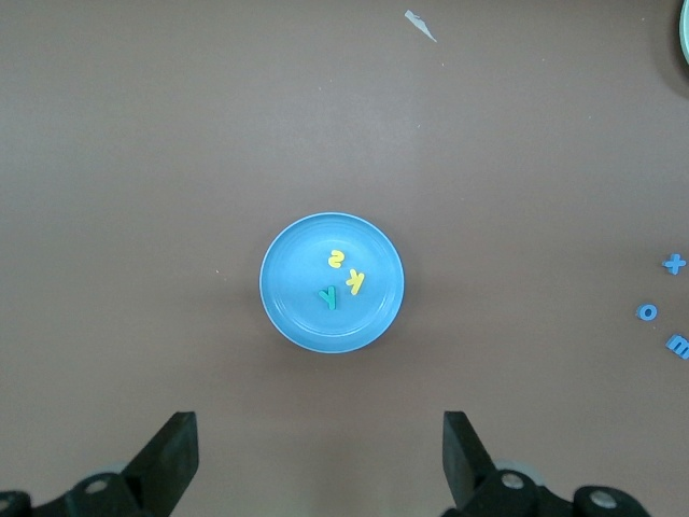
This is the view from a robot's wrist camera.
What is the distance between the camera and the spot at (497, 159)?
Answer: Depth: 0.575 meters.
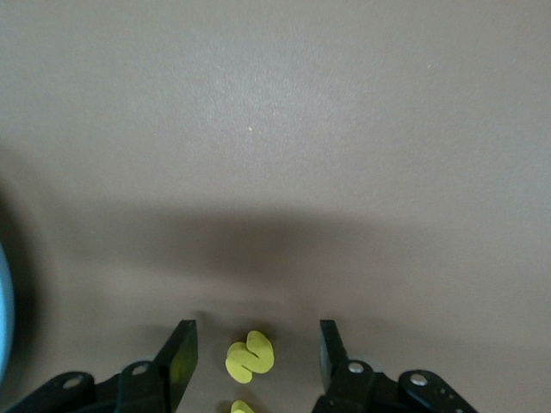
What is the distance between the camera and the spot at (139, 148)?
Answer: Depth: 0.162 meters.
